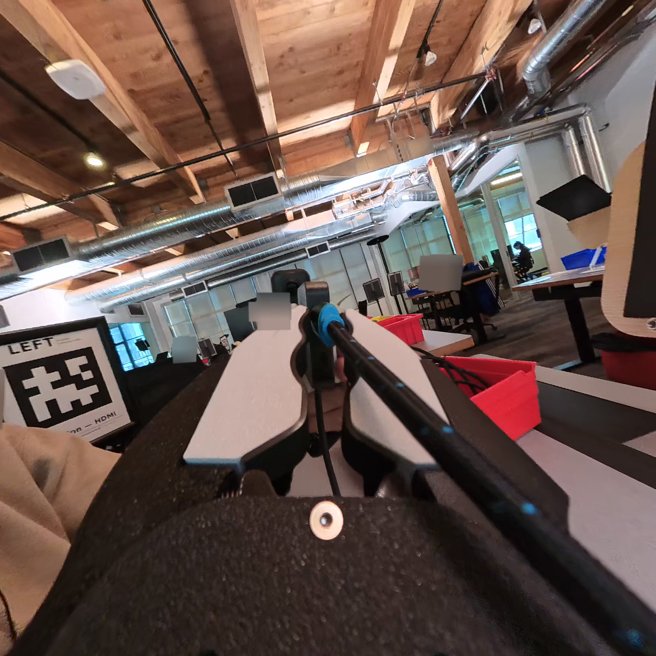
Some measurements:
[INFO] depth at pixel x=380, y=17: 245 cm
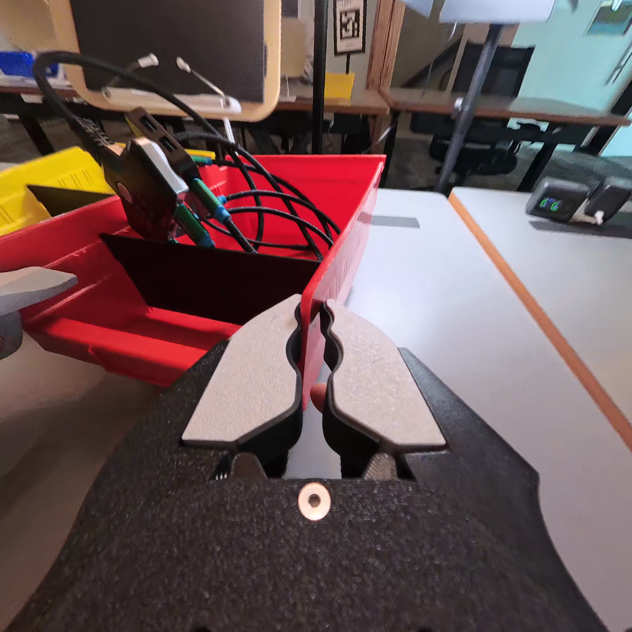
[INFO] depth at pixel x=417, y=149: 354 cm
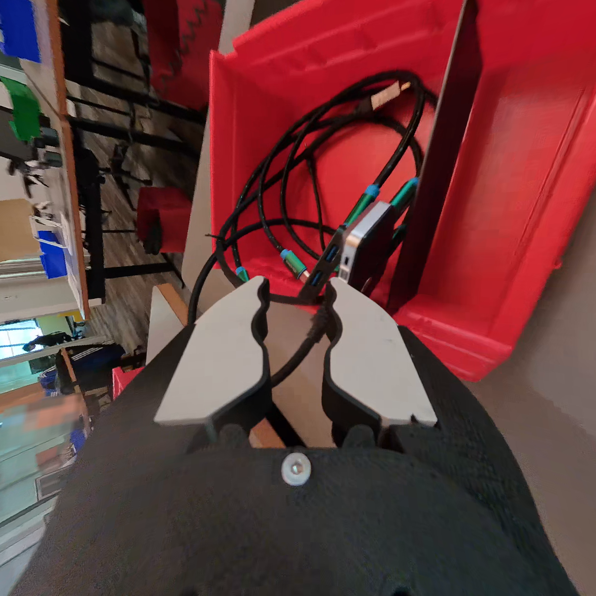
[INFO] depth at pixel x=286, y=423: 45 cm
